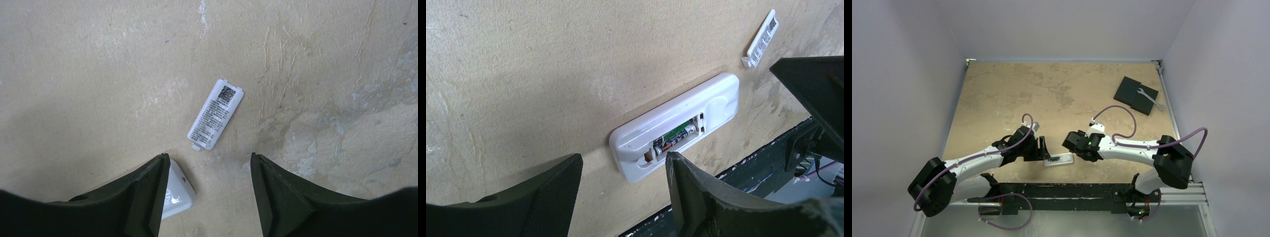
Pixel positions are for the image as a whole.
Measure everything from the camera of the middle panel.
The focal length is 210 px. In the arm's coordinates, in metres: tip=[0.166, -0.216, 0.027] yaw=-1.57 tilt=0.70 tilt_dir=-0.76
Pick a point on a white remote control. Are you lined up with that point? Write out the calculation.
White remote control: at (663, 116)
Going straight down, the gripper lands at: (625, 153)
Offset right in the image ≈ 0.032 m
Offset up in the image ≈ 0.022 m
Image right, in the arm's axes = (cos(yaw), sin(yaw)) = (cos(-1.57), sin(-1.57)) = (0.001, -1.000)
Image up, in the arm's axes = (-sin(yaw), cos(yaw)) = (1.000, 0.001)
Move = offset right × image right + offset up × image up = 0.032 × (0.001, -1.000) + 0.022 × (1.000, 0.001) = (0.022, -0.032) m
Target = tip + move = (0.166, -0.216) + (0.022, -0.032) = (0.188, -0.248) m
Length of the move = √(0.022² + (-0.032)²) = 0.039 m
Lined up (within 0.02 m)? 0.039 ≥ 0.02, so no
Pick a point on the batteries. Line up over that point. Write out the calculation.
Batteries: at (676, 135)
Going straight down, the gripper lands at: (625, 153)
Offset right in the image ≈ 0.047 m
Offset up in the image ≈ 0.003 m
Image right, in the arm's axes = (cos(yaw), sin(yaw)) = (cos(-1.57), sin(-1.57)) = (0.001, -1.000)
Image up, in the arm's axes = (-sin(yaw), cos(yaw)) = (1.000, 0.001)
Move = offset right × image right + offset up × image up = 0.047 × (0.001, -1.000) + 0.003 × (1.000, 0.001) = (0.003, -0.047) m
Target = tip + move = (0.166, -0.216) + (0.003, -0.047) = (0.169, -0.263) m
Length of the move = √(0.003² + (-0.047)²) = 0.047 m
Lined up to begin with (within 0.02 m)? 0.047 ≥ 0.02, so no
